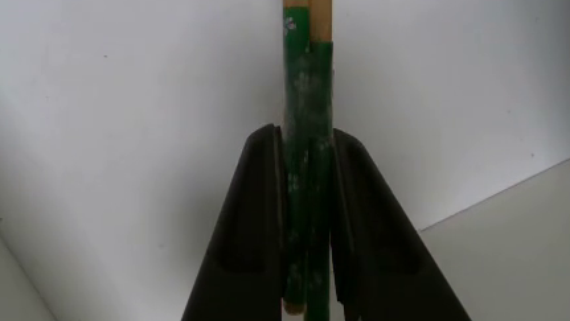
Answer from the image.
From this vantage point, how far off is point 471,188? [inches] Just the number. 8.0
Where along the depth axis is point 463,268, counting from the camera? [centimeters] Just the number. 17.6
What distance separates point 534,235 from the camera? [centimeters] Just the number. 17.8
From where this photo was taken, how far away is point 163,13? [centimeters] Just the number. 16.4
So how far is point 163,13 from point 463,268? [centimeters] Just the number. 15.6
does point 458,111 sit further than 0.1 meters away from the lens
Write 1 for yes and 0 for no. 1
